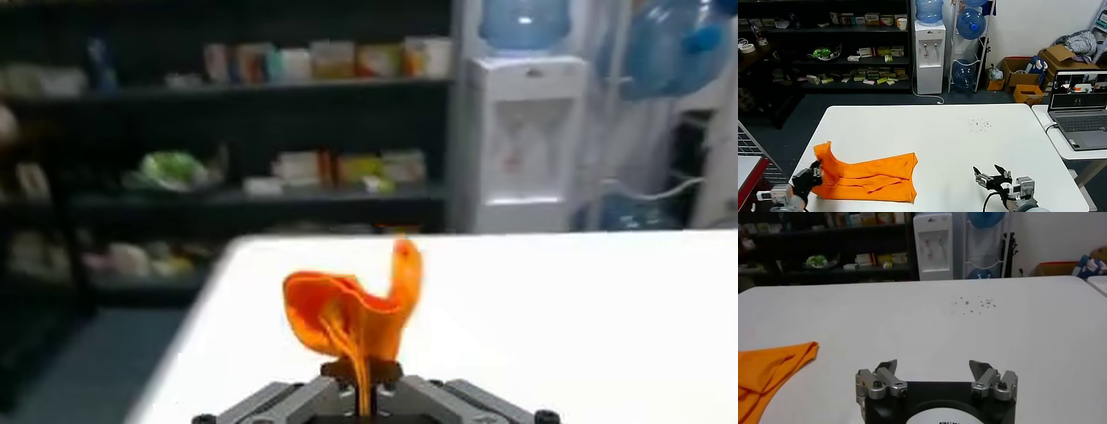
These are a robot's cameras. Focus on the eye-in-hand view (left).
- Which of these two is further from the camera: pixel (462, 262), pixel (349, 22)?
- pixel (349, 22)
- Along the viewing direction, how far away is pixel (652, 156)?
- around 203 centimeters
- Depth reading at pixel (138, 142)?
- around 198 centimeters
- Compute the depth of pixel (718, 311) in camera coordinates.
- around 51 centimeters
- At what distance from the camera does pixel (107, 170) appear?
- around 193 centimeters
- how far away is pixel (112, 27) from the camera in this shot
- around 185 centimeters
